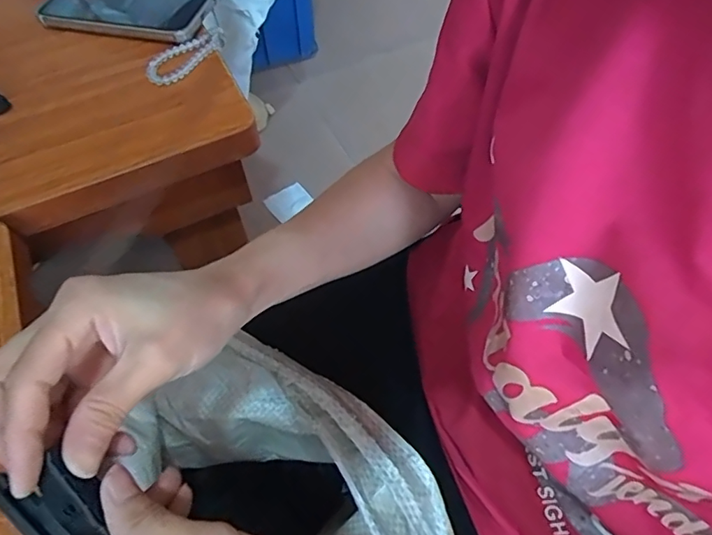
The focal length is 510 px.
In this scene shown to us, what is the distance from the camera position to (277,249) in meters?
0.30

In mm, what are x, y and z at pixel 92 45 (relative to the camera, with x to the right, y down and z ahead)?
(-261, -220, 488)

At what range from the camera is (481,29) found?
0.23 m

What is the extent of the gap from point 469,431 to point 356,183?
7.08 inches

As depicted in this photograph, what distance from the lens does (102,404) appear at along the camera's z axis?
0.724ft

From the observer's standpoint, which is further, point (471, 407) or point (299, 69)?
point (299, 69)

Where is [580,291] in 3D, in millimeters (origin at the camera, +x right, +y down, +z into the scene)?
(90, 9, 206)

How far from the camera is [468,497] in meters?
0.37

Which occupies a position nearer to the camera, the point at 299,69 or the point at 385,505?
the point at 385,505

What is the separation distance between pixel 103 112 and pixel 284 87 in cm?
91.3

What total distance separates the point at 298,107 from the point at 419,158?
3.494ft

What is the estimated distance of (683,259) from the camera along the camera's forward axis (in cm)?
15.9

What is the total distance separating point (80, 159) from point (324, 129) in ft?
3.30

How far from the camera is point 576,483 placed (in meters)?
0.26

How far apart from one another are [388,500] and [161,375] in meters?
0.19

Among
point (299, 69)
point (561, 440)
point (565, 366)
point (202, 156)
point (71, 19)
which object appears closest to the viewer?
point (565, 366)

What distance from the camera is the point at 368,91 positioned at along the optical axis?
1.41 m

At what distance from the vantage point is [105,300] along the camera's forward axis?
227mm

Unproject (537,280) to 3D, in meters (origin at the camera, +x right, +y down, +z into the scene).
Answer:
(0.075, 0.005, 0.212)

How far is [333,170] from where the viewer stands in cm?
138.3

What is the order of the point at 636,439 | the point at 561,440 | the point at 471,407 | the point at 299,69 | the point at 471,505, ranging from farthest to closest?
the point at 299,69 > the point at 471,505 > the point at 471,407 > the point at 561,440 > the point at 636,439

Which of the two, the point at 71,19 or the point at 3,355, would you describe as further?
the point at 71,19

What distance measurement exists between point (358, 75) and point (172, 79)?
102.2cm
